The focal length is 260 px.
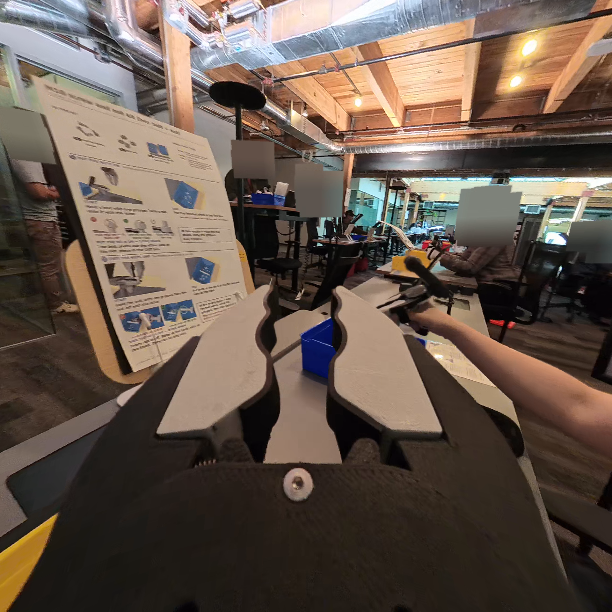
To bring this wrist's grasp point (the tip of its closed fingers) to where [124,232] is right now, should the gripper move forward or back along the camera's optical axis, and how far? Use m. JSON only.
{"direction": "forward", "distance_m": 0.264}

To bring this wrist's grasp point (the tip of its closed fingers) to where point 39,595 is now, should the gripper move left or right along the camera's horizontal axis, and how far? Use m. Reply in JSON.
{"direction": "left", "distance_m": 0.042}

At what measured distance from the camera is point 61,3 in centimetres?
215.3

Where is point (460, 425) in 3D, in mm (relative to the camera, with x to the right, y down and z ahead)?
(39, 30, 64)

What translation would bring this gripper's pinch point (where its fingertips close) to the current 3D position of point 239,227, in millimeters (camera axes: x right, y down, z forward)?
(-559, -649, 2016)

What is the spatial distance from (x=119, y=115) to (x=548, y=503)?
3.548 ft

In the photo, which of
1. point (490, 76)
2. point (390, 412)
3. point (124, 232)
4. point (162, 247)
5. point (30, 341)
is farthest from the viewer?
point (490, 76)

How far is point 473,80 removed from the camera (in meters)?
3.576

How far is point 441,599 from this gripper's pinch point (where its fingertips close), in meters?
0.120

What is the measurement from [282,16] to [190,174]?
289.3 cm

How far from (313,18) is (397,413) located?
3.224 m

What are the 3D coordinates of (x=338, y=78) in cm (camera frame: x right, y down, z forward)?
(55.5, -390.7, 440.5)

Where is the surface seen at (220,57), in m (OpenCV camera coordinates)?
(-0.919, -2.660, 2.746)

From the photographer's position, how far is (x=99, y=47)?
2830 millimetres

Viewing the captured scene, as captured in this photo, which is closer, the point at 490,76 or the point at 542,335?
the point at 542,335

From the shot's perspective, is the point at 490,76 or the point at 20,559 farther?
the point at 490,76

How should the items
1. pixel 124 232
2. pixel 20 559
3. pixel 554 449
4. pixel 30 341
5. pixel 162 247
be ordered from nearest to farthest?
pixel 20 559, pixel 124 232, pixel 162 247, pixel 554 449, pixel 30 341

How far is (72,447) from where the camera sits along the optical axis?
1.391 feet

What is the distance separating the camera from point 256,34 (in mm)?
2325

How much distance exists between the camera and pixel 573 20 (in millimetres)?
2040

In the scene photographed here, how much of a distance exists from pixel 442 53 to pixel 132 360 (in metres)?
5.277

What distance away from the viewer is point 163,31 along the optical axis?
7.883 feet

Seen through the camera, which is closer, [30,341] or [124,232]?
[124,232]

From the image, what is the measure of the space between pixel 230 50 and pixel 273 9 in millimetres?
542

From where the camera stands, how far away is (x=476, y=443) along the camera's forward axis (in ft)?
0.199

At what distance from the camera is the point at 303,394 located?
0.603 m

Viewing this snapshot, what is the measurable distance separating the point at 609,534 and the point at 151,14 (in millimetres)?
4419
